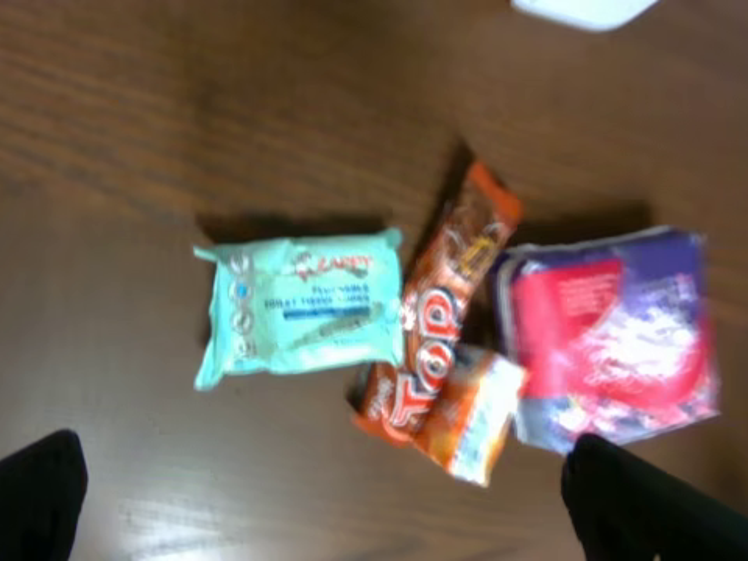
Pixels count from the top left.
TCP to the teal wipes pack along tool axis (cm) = 17.6
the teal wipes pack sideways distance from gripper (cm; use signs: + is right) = -0.9
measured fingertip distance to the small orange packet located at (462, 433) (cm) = 21.5
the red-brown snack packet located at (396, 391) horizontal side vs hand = right
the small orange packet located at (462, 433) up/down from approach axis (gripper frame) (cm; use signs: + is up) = -13.2
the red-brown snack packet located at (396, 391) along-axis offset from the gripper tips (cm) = 17.4
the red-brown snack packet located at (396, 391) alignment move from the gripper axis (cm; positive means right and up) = [4.5, -12.1]
